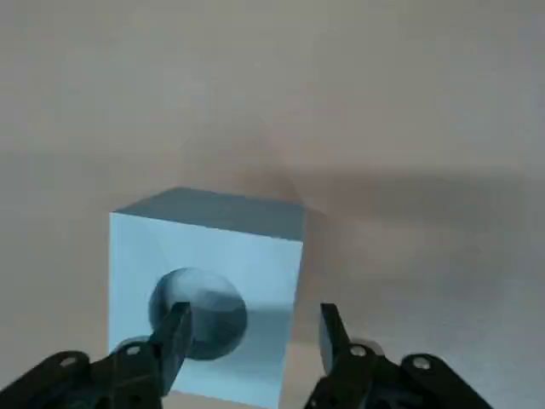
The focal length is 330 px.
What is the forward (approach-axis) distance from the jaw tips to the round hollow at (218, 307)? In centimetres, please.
Still 1.0 cm.
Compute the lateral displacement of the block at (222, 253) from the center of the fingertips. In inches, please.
Just about 0.6 in to the left.
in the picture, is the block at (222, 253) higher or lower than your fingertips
In the picture, the block at (222, 253) appears higher than the fingertips.
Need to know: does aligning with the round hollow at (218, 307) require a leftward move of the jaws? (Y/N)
Y
